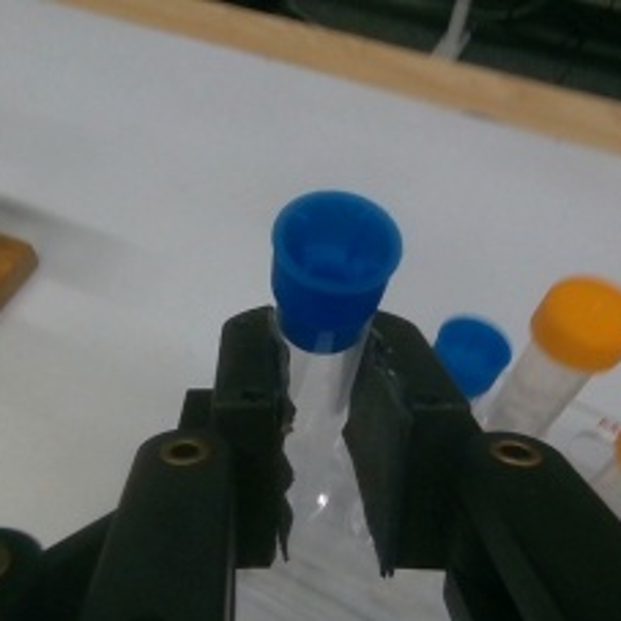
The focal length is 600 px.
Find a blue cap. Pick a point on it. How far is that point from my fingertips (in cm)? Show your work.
Where the fingertips would meet: at (303, 362), depth ≈ 11.2 cm
Blue cap: at (335, 233), depth ≈ 7.0 cm
Ahead = object depth − fingertip depth = 7.0 − 11.2 = -4.2 cm
Right of the fingertips ≈ 0.0 cm
Down from the fingertips ≈ -1.8 cm
Distance = √(ahead² + right² + down²) = √((-4.2)² + 0.0² + (-1.8)²) = 4.6 cm
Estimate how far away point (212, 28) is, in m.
0.485
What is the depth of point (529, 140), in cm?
36.9
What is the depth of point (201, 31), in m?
0.481
